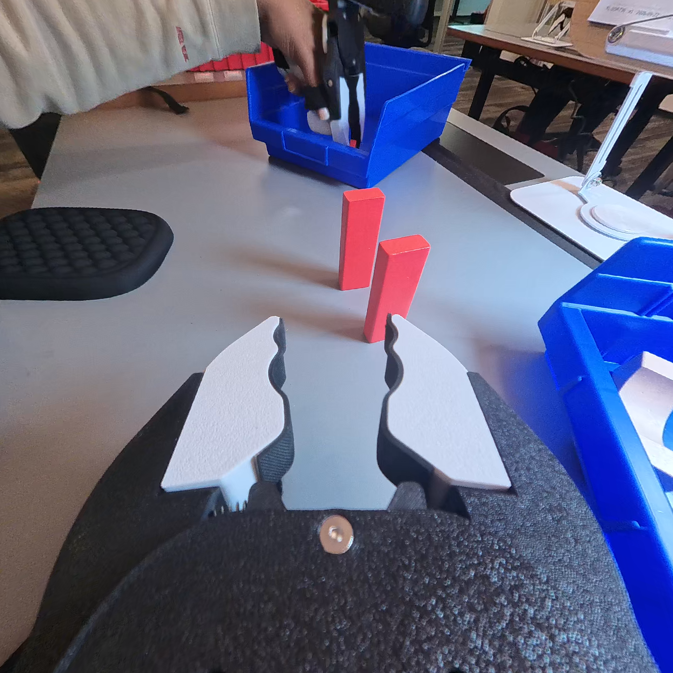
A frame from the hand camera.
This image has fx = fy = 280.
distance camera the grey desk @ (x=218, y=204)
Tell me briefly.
The grey desk @ (x=218, y=204) has a depth from the camera of 36.3 cm.

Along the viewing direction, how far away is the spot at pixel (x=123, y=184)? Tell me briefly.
The spot at pixel (x=123, y=184) has a depth from the camera of 38.3 cm.

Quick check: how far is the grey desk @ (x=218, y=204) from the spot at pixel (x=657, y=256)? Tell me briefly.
The grey desk @ (x=218, y=204) and the spot at pixel (x=657, y=256) are 41.2 cm apart.

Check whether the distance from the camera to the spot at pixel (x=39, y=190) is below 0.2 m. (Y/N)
N

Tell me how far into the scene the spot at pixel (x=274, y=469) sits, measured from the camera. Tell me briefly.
Measured from the camera, the spot at pixel (x=274, y=469) is 7.2 cm away.

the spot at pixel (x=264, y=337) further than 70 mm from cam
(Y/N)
Y

